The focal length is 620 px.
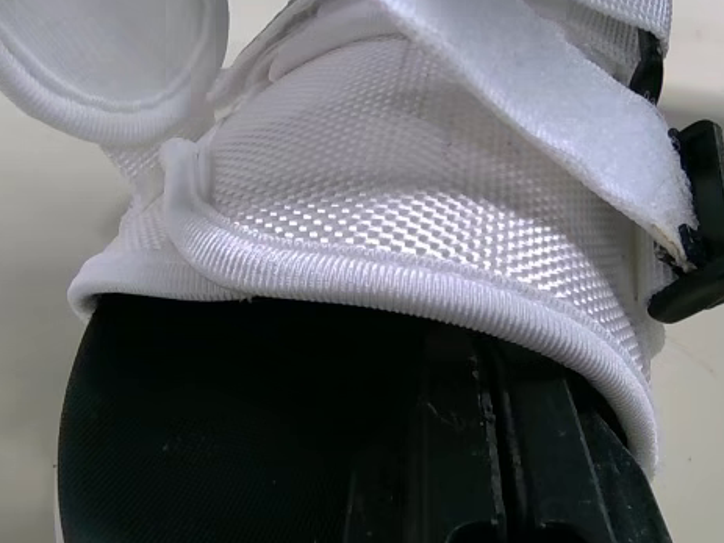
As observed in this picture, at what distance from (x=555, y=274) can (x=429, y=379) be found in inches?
0.81

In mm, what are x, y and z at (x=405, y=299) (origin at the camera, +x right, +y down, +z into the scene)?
(5, 3, 68)

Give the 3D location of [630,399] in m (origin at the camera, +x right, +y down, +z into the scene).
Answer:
(0.033, 0.016, 0.072)

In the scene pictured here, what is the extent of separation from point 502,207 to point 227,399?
0.163ft

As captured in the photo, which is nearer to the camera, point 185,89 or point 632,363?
point 632,363

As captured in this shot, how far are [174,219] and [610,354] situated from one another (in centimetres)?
5.8

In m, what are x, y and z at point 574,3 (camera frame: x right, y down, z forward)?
(0.035, -0.043, 0.098)

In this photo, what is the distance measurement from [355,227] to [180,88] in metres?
0.06

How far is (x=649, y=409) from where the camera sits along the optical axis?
0.07 meters

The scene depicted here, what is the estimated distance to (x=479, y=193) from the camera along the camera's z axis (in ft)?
0.25

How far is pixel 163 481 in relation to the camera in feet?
0.29

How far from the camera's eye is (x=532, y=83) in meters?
0.07

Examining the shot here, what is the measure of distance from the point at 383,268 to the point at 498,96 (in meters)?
0.03

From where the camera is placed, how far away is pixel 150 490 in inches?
3.48

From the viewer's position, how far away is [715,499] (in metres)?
0.12

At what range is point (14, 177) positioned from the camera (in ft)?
0.69

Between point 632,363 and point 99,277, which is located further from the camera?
point 99,277

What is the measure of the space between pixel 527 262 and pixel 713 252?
0.087ft

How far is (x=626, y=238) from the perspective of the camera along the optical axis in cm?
8.5

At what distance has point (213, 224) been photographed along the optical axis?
3.10 inches
